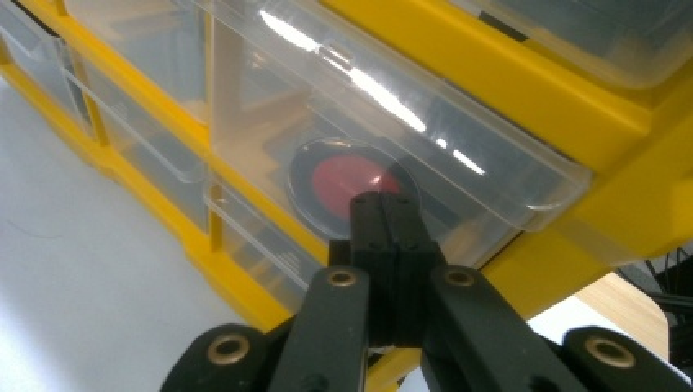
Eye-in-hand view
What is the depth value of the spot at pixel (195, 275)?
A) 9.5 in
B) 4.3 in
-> A) 9.5 in
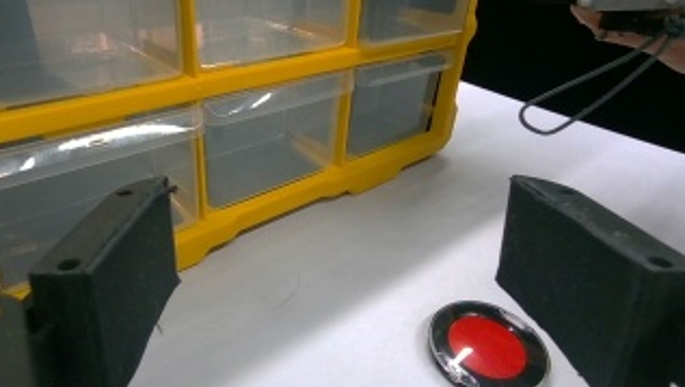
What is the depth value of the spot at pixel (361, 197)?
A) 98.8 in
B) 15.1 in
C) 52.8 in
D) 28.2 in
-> B) 15.1 in
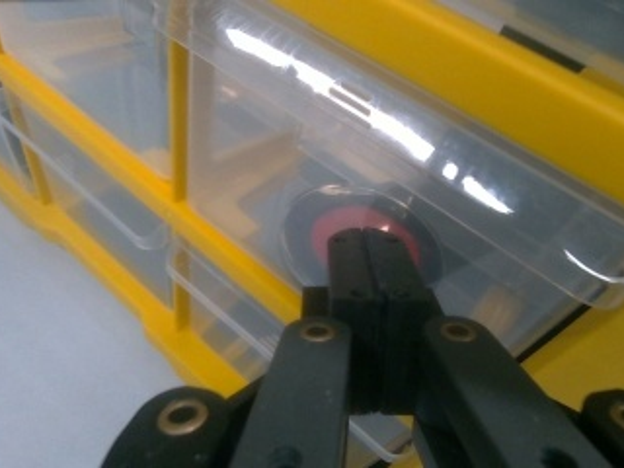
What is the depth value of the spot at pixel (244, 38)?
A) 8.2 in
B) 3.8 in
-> B) 3.8 in
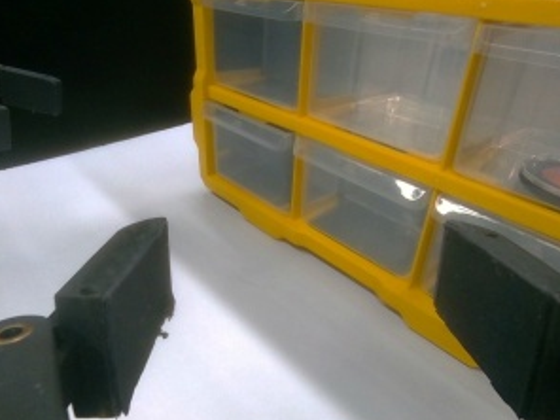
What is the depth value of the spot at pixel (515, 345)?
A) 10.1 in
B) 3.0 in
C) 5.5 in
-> B) 3.0 in
